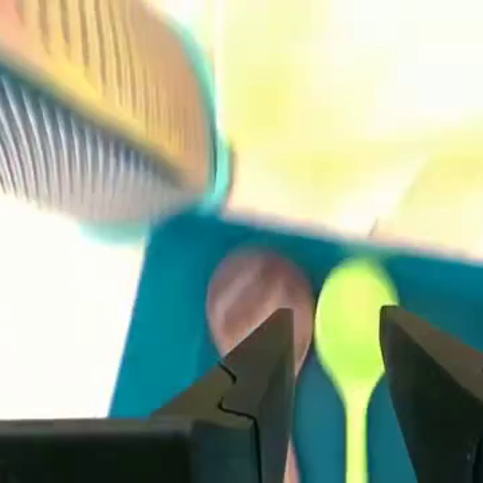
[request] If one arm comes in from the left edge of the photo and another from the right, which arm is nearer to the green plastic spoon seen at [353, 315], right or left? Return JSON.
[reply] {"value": "right"}
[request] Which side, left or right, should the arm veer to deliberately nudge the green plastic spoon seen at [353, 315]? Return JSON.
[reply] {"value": "right"}
